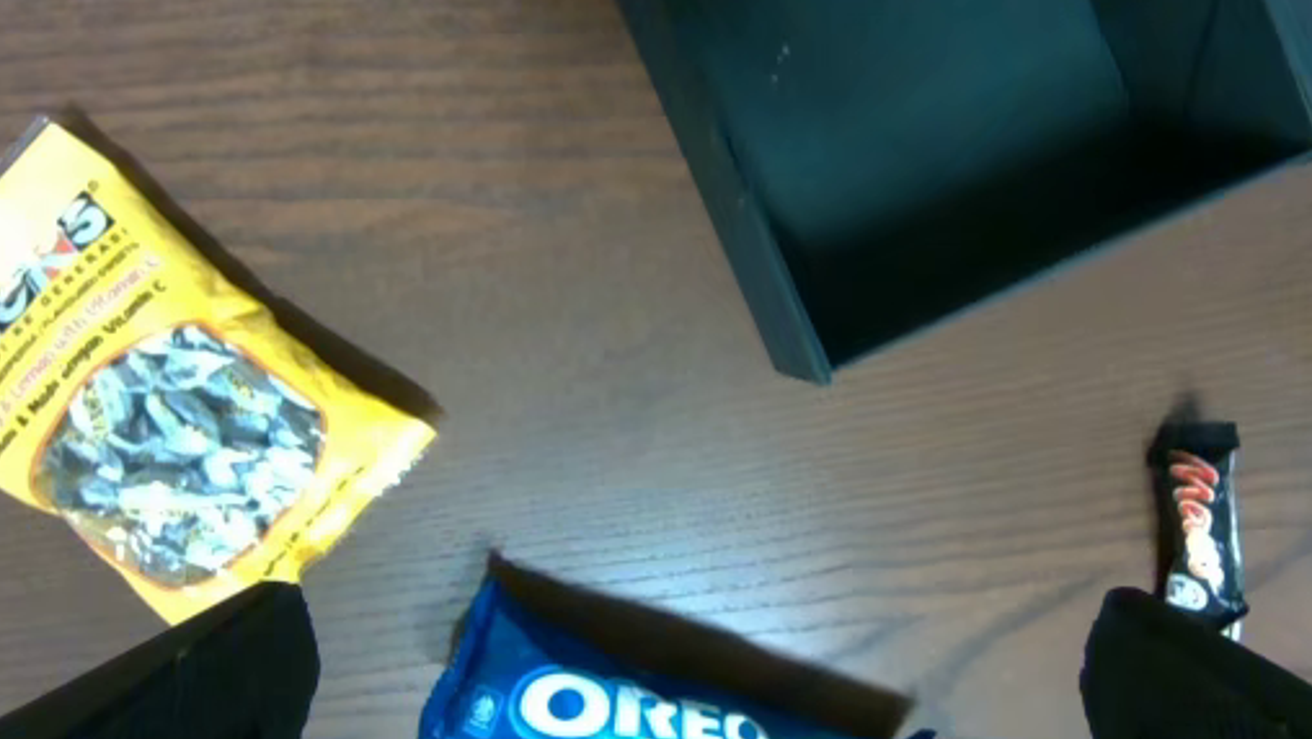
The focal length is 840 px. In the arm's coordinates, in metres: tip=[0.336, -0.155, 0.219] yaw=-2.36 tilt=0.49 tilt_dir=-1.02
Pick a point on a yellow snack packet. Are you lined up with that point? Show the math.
Yellow snack packet: pixel (76, 360)
Spot straight below the gripper: (619, 432)
Offset right in the picture ≈ -0.180 m
Offset up in the picture ≈ 0.026 m
Picture right, in the arm's axes = (cos(yaw), sin(yaw)) = (cos(-2.36), sin(-2.36)) = (-0.710, -0.704)
Picture up, in the arm's axes = (-sin(yaw), cos(yaw)) = (0.704, -0.710)
Move = offset right × picture right + offset up × picture up = -0.180 × (-0.710, -0.704) + 0.026 × (0.704, -0.710) = (0.146, 0.108) m
Goal = tip + move = (0.336, -0.155) + (0.146, 0.108) = (0.482, -0.047) m
Distance to move = √(0.146² + 0.108²) = 0.182 m
Lined up (within 0.02 m)? 0.182 ≥ 0.02, so no
